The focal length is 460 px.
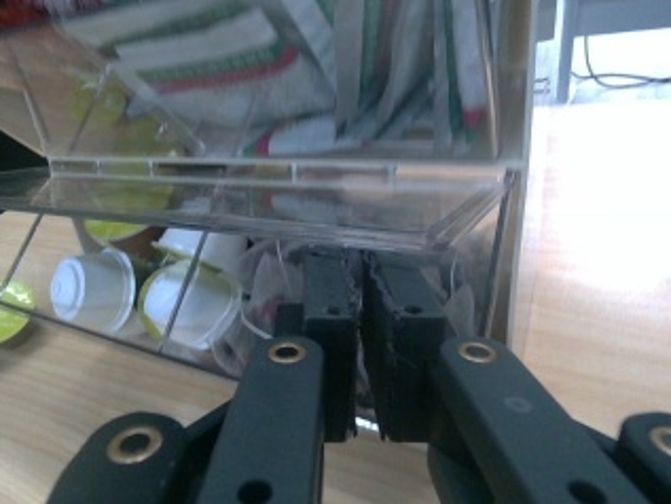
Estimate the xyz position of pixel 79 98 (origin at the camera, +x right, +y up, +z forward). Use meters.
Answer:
(-0.109, 0.066, 0.191)

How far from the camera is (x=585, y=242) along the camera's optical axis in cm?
29.8

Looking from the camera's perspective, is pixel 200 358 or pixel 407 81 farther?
pixel 200 358

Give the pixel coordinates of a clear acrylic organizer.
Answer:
(238, 198)

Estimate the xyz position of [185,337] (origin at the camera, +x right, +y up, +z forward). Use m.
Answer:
(-0.073, -0.041, 0.219)

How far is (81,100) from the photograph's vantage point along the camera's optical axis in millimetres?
192

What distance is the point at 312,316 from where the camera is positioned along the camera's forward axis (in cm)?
7.8

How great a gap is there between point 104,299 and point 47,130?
0.096 m

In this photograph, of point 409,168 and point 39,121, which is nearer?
point 409,168

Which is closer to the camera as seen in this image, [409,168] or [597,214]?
[409,168]

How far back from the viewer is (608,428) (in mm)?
207

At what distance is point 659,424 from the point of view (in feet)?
0.191

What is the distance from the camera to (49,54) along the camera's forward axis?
0.161 m

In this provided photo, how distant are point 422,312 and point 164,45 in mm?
122

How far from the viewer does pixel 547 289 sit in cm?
27.6

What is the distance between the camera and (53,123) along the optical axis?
0.730 ft

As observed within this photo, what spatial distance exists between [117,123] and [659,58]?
2.066 meters

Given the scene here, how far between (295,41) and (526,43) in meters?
0.065
